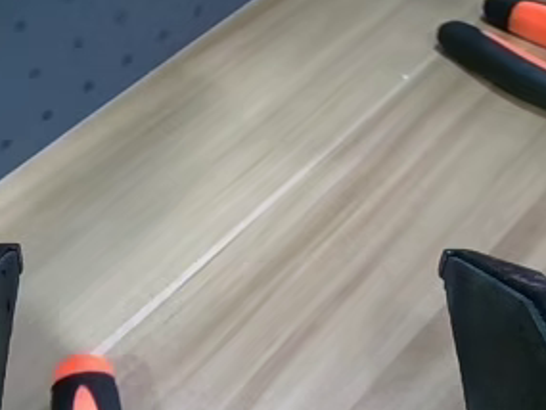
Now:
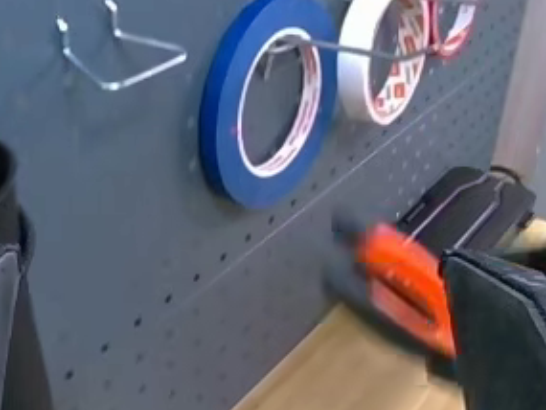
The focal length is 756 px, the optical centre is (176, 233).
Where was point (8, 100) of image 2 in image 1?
out of view
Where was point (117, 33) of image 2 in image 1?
out of view
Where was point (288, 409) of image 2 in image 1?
out of view
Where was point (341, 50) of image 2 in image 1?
out of view
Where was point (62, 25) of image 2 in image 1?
out of view
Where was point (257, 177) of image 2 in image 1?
out of view
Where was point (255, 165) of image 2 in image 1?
out of view
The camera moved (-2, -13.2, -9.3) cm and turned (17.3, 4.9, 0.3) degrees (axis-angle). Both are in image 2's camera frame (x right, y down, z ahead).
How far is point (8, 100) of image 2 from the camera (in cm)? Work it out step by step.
Match in image 1: out of view, so can't triangulate
Depth: about 28.4 cm
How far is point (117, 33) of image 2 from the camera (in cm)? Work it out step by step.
Match in image 1: out of view, so can't triangulate
Depth: about 31.2 cm
